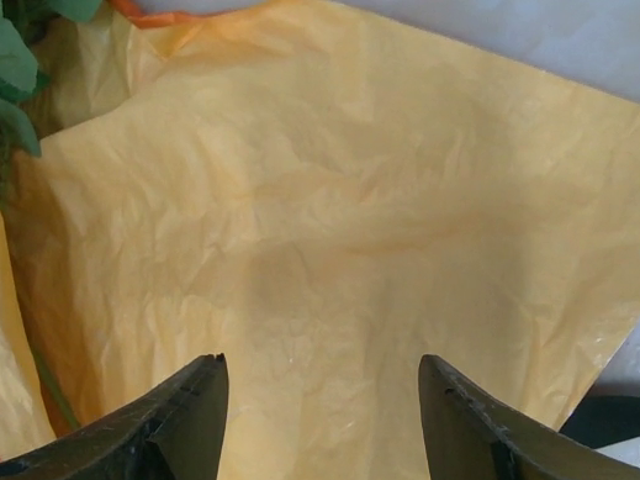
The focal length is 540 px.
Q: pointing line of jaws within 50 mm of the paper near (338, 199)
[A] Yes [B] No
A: [A] Yes
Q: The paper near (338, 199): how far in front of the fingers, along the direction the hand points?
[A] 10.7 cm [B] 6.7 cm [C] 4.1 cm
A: [A] 10.7 cm
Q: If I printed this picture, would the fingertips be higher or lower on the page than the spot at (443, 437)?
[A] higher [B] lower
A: [A] higher
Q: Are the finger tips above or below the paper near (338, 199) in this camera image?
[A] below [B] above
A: [A] below
